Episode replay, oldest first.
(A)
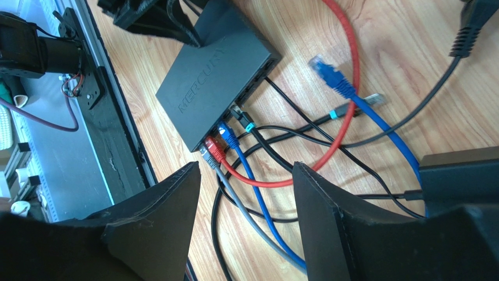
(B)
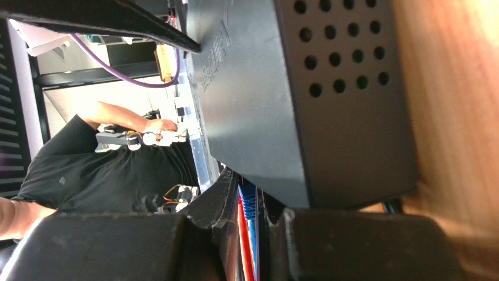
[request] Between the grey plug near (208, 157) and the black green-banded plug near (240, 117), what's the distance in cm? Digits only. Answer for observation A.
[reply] 7.3
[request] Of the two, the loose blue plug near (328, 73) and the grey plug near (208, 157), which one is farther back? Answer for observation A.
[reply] grey plug
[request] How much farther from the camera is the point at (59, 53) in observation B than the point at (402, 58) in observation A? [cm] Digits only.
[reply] 297.2
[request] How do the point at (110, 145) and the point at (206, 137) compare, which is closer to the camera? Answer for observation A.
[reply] point at (206, 137)
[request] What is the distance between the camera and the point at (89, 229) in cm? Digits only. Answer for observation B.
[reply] 3.2
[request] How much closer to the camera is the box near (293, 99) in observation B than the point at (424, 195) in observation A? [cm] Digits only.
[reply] 10.7
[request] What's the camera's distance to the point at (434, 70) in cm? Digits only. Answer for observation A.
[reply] 18.7
